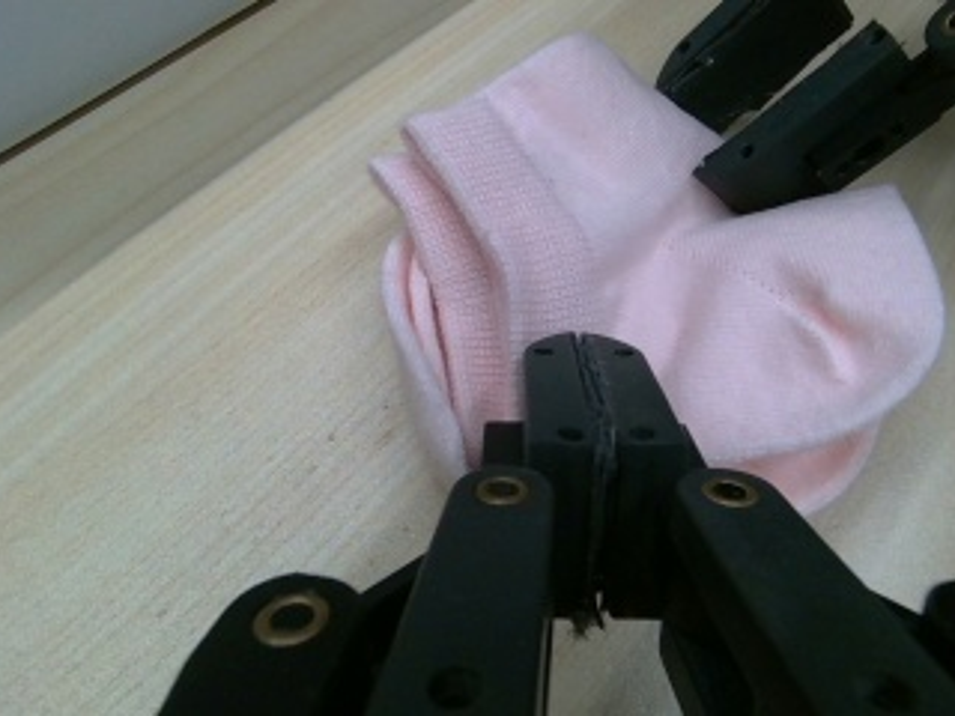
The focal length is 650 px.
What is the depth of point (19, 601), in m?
0.105
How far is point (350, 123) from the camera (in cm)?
15.9
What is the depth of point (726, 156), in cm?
12.0
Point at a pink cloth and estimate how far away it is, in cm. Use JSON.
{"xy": [774, 305], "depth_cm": 9.4}
